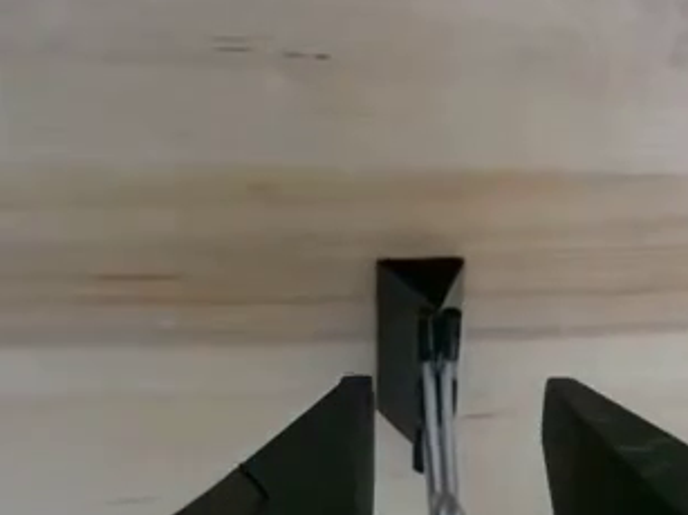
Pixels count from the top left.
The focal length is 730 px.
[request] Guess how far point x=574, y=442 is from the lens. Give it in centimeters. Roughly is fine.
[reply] 9 cm
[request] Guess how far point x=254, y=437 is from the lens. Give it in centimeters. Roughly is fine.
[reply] 15 cm
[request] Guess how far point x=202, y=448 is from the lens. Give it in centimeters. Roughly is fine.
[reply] 15 cm
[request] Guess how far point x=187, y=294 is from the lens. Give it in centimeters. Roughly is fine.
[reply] 13 cm
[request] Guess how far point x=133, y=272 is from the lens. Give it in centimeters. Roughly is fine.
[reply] 13 cm
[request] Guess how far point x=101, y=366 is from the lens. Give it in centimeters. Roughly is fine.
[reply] 14 cm
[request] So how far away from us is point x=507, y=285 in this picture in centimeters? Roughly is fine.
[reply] 14 cm
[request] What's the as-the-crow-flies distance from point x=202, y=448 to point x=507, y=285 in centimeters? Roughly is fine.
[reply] 7 cm
